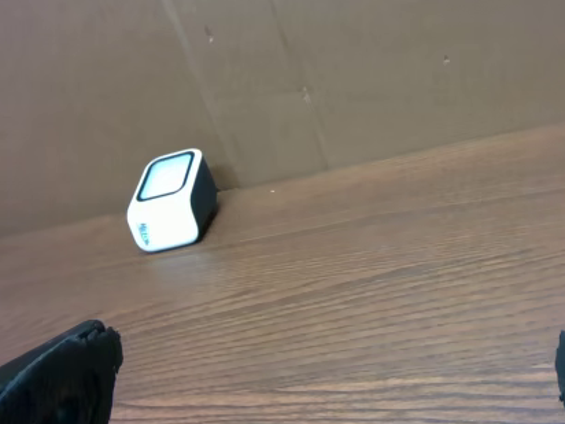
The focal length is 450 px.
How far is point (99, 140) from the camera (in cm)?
70.0
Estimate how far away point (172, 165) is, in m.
0.61
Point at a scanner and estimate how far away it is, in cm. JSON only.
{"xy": [172, 201], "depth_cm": 55.1}
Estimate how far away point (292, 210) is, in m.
0.57
